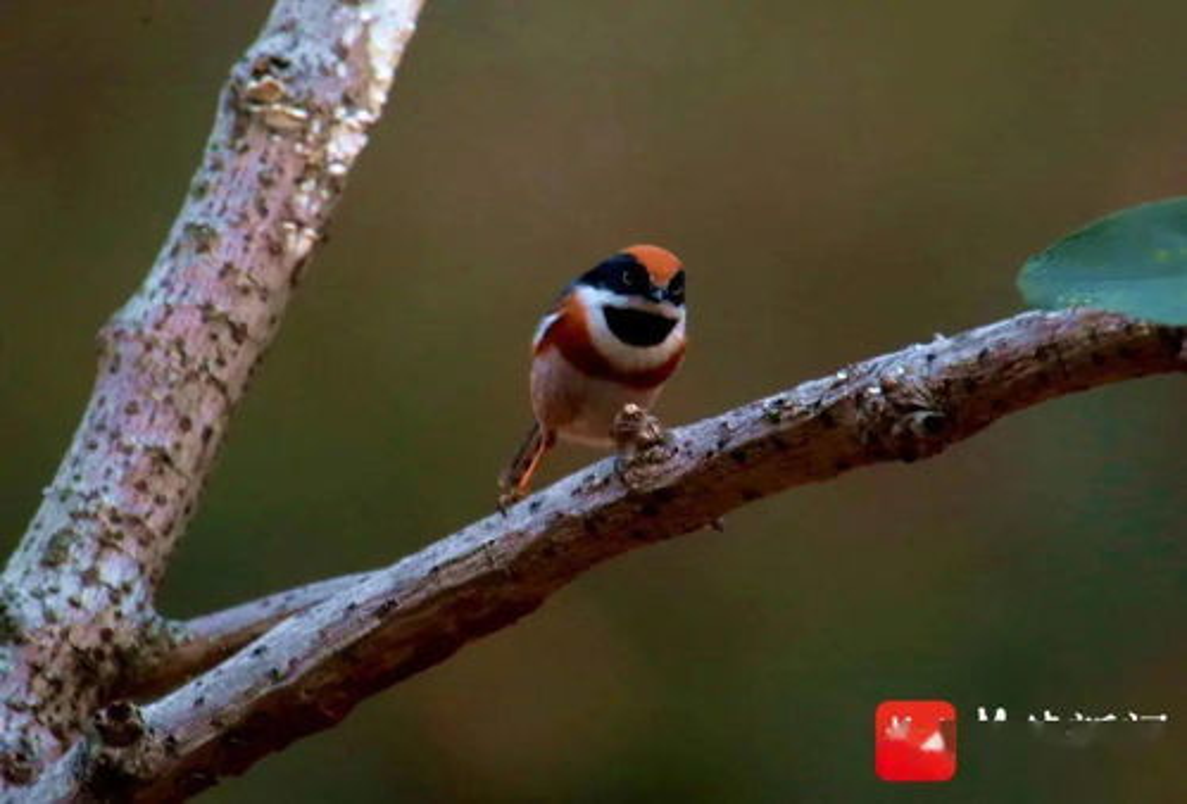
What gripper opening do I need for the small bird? 40 mm, roughly.
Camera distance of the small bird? Maybe 862 mm.
